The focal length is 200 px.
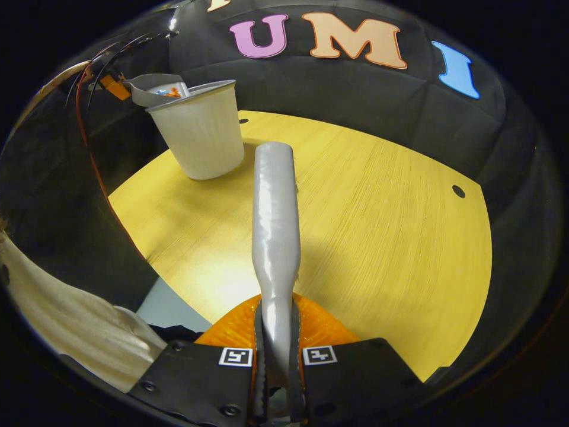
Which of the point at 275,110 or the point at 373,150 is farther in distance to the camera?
the point at 275,110

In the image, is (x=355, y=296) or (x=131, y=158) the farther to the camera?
(x=131, y=158)

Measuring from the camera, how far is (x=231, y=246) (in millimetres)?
309

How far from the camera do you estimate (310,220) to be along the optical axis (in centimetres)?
34.1

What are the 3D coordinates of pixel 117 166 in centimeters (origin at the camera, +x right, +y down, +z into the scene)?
(-88.0, -31.8, 72.7)

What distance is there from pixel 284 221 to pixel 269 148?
7.0 cm

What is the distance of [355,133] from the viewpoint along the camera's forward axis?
1.837 feet

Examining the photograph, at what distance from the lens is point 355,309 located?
235 mm

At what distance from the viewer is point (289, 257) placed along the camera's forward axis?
0.117m

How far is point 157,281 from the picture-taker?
1.168 meters

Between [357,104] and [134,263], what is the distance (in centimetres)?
146.0

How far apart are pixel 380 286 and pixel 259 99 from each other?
2.694 feet

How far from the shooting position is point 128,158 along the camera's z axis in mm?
778

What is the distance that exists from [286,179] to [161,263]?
296 millimetres

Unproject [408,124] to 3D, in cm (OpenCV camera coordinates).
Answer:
(40.3, -33.6, 47.7)

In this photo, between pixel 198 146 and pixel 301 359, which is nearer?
pixel 301 359

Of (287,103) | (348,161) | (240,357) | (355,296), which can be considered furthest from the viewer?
(287,103)

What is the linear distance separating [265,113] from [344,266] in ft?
2.337

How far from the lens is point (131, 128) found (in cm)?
65.9

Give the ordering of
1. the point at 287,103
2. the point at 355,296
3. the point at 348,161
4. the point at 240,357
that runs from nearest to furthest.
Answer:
the point at 240,357 < the point at 355,296 < the point at 348,161 < the point at 287,103

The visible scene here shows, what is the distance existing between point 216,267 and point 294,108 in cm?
68.6

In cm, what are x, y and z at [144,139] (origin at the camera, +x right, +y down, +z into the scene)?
(-70.9, -46.3, 75.3)

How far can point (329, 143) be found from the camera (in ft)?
1.714
